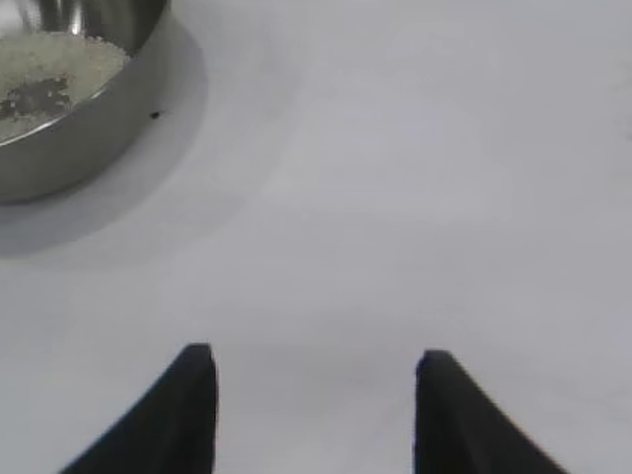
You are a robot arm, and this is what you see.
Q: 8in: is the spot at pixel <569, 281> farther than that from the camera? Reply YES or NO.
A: YES
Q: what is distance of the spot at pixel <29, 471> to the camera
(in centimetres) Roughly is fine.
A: Estimated at 28cm.
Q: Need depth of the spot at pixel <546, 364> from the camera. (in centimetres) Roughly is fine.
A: Roughly 28cm from the viewpoint.
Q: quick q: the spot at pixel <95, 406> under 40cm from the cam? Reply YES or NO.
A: YES
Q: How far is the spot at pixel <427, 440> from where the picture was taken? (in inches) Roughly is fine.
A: Roughly 4in.
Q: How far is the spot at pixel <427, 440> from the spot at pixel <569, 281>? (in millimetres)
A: 205mm
